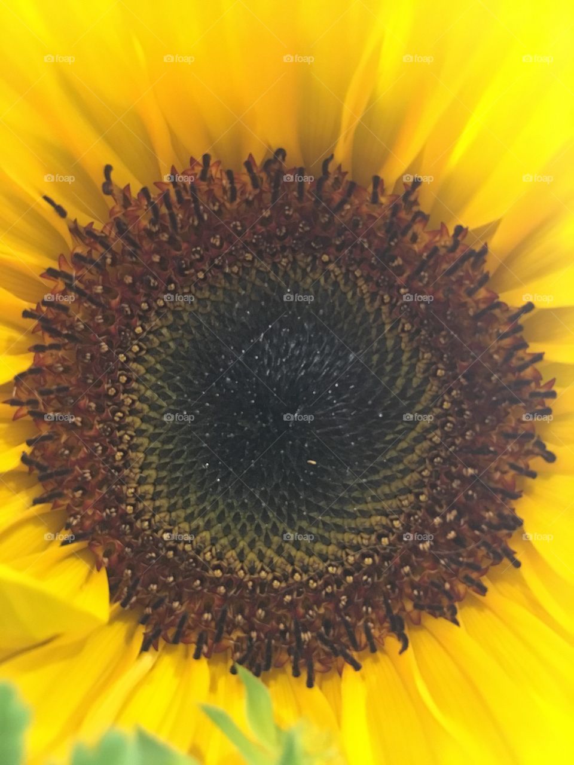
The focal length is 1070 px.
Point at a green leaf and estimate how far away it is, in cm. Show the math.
Position in the image: (259, 708)
Edges: (244, 667), (272, 748)
Size in the image = sqrt((272 - 244)**2 + (748 - 667)**2) = 86 px
Physical size ~ 1.5 cm
Distance = focal length * physical size / size in the image = 1070 * 1.5 / 86 = 18.7 cm
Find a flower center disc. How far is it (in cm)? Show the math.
Position in the image: (282, 410)
Edges: (49, 199), (485, 571)
Size in the image = sqrt((485 - 49)**2 + (571 - 199)**2) = 573 px
Physical size ~ 10.8 cm
Distance = focal length * physical size / size in the image = 1070 * 10.8 / 573 = 20.2 cm
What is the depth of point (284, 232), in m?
0.202
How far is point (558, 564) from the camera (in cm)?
19.7
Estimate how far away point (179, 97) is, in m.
0.191
